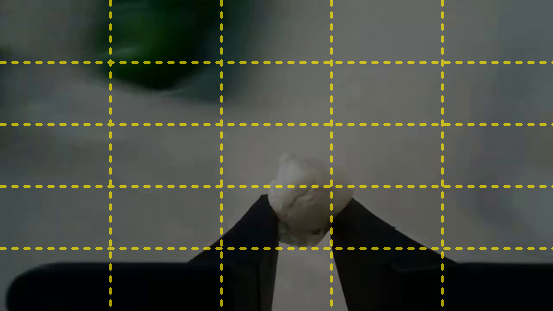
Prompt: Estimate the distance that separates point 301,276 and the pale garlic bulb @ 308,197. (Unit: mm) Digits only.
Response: 203

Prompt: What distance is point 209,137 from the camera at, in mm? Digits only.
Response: 317

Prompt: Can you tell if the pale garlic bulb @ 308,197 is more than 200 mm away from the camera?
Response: Nope

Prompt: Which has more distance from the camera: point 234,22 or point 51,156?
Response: point 51,156

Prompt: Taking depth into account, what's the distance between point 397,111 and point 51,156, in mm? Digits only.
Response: 468

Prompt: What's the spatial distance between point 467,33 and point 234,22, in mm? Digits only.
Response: 224

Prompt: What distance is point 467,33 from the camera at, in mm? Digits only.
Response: 232

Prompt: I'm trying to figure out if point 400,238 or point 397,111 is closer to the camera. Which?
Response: point 400,238

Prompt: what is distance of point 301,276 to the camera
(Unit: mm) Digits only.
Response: 266

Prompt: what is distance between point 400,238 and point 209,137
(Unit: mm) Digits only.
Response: 273

